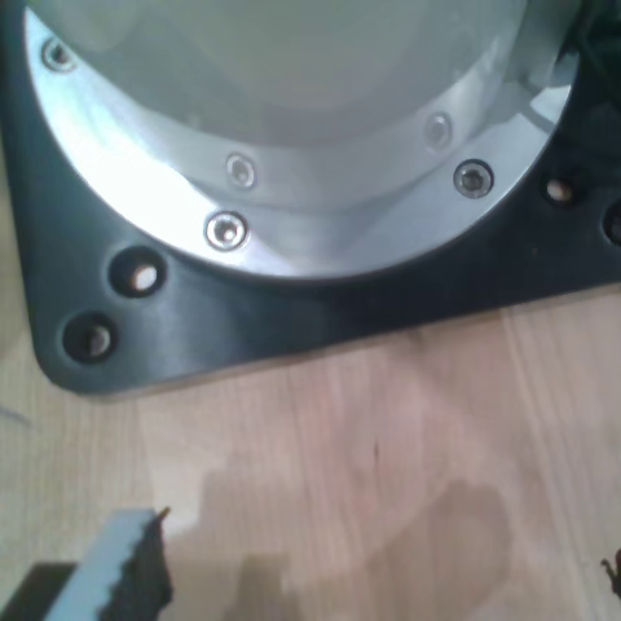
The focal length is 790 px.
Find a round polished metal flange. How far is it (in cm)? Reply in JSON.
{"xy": [320, 219], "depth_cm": 14.2}
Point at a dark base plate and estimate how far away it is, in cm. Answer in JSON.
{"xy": [211, 320], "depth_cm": 18.0}
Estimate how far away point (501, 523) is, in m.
0.182
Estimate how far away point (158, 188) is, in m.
0.153
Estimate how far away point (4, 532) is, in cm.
17.6
